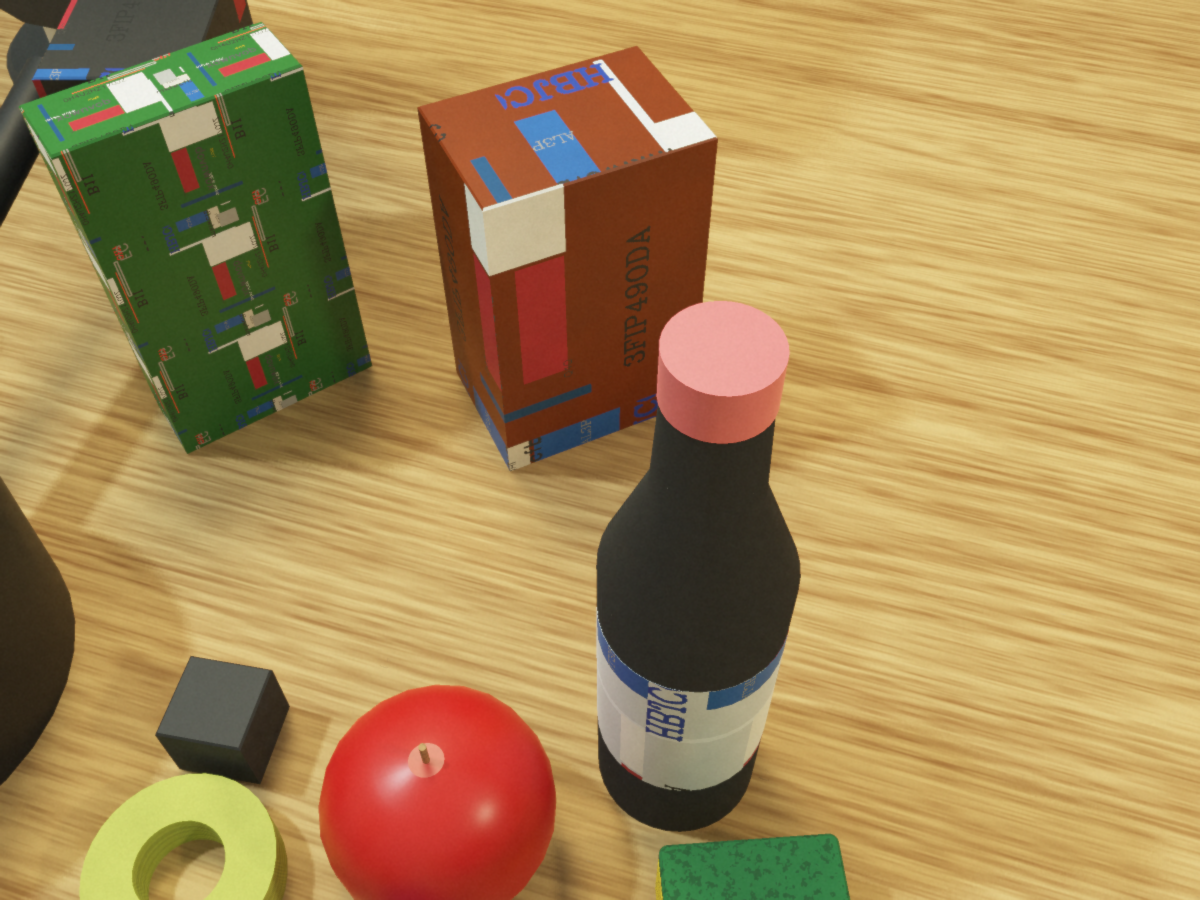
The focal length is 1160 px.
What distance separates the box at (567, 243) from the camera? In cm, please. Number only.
44.4

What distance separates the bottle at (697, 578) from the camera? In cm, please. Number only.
30.9

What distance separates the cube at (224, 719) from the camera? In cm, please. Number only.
42.5

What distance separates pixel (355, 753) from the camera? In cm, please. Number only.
38.0

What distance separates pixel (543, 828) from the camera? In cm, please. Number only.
38.6

